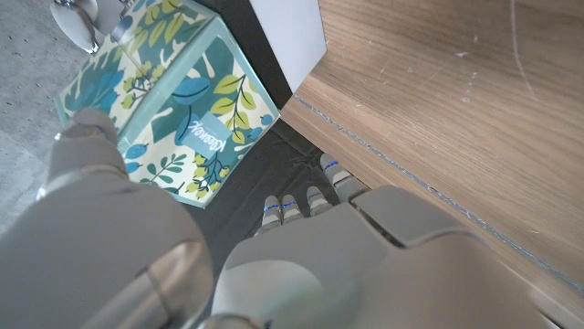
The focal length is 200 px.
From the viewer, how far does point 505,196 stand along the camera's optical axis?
202 millimetres

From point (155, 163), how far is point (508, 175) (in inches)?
11.51

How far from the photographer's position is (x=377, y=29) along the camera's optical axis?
15.9 cm

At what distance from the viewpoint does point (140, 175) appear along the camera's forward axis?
0.150 meters

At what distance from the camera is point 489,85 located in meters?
0.131

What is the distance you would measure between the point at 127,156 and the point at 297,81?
0.528ft

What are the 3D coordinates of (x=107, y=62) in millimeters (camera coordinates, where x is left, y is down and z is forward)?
(138, -75, 156)

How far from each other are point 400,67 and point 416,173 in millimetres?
180

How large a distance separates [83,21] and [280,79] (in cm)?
38.6

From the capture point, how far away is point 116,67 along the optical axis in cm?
14.8

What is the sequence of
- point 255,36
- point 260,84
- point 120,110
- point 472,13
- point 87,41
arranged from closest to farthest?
point 472,13 → point 120,110 → point 255,36 → point 260,84 → point 87,41

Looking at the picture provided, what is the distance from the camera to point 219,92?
0.524 ft

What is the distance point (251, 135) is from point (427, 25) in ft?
0.511

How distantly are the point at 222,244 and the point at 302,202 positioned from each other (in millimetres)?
299

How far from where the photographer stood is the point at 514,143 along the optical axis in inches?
5.93

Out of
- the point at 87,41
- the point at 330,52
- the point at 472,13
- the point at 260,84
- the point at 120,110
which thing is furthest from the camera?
the point at 87,41

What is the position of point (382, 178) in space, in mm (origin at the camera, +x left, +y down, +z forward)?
(-198, 18, 426)

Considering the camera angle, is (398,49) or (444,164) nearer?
(398,49)

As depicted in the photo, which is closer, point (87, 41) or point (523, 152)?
point (523, 152)

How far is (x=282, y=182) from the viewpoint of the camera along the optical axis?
0.673m

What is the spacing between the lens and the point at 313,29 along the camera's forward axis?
0.632 ft

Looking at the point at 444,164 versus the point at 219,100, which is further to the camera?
the point at 444,164

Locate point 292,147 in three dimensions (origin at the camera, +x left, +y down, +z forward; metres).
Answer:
(-0.017, -0.068, 0.695)
